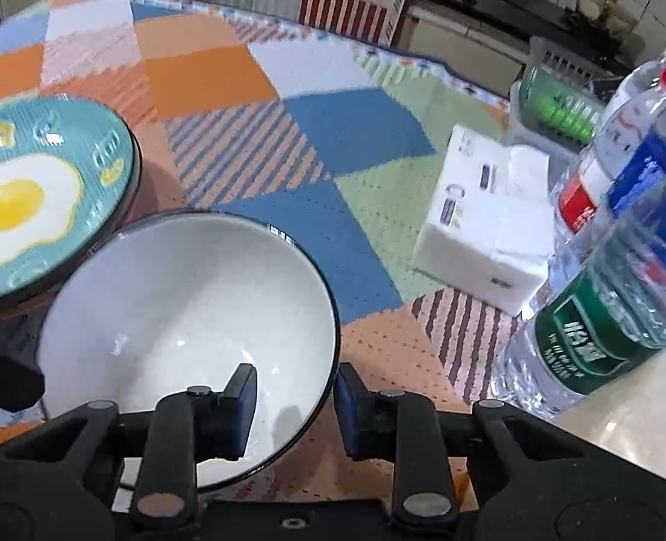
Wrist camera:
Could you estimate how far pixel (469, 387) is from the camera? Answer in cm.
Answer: 27.6 centimetres
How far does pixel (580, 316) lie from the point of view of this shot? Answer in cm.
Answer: 19.6 centimetres
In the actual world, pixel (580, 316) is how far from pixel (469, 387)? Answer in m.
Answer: 0.101 metres
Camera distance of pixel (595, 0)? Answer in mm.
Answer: 993 millimetres
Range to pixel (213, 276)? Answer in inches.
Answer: 7.7 inches
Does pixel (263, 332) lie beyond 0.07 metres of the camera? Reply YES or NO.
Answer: YES
